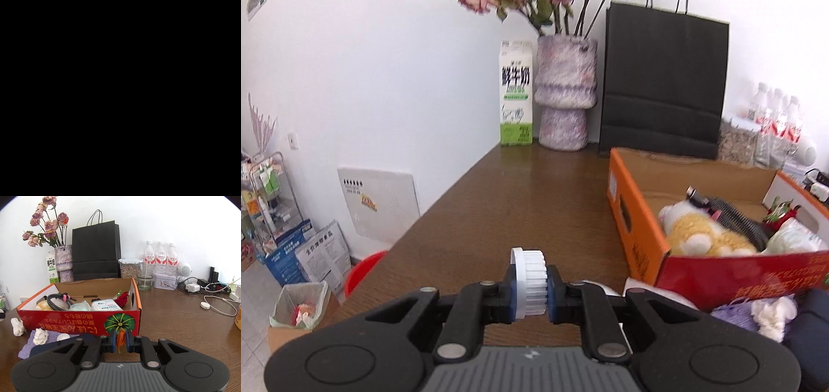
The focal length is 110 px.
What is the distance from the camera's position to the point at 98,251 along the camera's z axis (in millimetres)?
496

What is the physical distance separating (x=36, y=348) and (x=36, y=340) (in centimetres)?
2.5

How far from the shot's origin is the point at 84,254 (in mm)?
516

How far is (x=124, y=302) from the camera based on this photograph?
0.327 meters

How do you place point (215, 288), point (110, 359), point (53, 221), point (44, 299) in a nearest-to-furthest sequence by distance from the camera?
point (110, 359) < point (44, 299) < point (53, 221) < point (215, 288)

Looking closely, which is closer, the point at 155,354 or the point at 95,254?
the point at 155,354

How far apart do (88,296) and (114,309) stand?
21.6 centimetres

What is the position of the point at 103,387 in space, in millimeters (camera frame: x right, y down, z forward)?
(-7, 36, 39)

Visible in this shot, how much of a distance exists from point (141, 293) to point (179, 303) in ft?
0.518

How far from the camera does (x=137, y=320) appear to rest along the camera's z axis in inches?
8.00

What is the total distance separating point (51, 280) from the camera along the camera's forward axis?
629mm

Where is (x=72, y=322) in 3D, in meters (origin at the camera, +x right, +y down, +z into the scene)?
(-0.097, 0.036, 0.210)

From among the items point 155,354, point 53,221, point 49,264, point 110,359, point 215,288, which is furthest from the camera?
point 49,264

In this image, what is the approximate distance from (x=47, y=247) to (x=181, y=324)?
949mm

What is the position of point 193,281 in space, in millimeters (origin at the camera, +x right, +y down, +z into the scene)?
(431, -139, 553)

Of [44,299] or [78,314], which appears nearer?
[78,314]

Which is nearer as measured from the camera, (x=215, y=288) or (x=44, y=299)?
(x=44, y=299)

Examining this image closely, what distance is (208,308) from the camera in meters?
0.314

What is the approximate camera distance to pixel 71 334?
0.748 feet

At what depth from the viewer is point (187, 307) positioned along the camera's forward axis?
1.096 ft

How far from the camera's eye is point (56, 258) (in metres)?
0.534

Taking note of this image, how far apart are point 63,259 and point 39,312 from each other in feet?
1.473

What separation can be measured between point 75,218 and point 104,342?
0.764m
